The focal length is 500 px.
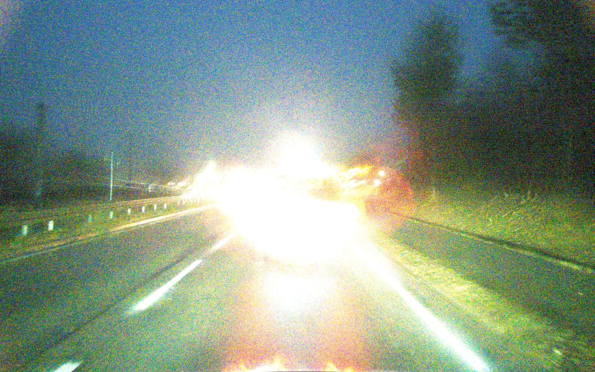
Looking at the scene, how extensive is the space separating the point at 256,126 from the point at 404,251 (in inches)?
199

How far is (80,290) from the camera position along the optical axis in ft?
23.5

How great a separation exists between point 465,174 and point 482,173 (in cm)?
298

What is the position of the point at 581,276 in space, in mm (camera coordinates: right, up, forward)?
(4611, -1462, 8256)

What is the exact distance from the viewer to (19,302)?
21.5 feet

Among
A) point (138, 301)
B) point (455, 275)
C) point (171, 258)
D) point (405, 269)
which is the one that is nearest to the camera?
point (138, 301)

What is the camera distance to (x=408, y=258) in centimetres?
1002

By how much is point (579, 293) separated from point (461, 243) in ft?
18.8

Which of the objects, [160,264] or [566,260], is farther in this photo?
[566,260]

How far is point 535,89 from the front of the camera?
60.8 feet

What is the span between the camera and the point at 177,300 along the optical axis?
681cm

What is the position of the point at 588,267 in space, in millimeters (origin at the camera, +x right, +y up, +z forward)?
(5193, -1457, 9093)

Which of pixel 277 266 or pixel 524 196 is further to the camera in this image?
pixel 524 196

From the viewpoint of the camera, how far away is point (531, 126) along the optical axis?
749 inches

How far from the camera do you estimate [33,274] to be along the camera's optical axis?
8386 millimetres

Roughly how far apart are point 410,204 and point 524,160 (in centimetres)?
1290

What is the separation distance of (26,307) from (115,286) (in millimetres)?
1486

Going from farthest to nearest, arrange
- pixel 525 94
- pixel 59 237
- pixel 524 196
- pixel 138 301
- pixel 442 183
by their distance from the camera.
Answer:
pixel 442 183
pixel 525 94
pixel 524 196
pixel 59 237
pixel 138 301

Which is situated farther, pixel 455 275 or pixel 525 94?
pixel 525 94

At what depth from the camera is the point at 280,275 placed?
28.7 ft

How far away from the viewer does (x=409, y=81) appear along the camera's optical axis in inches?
1120

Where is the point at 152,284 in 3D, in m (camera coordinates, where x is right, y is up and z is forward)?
(-2.31, -1.50, 7.74)

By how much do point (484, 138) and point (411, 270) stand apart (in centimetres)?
1656
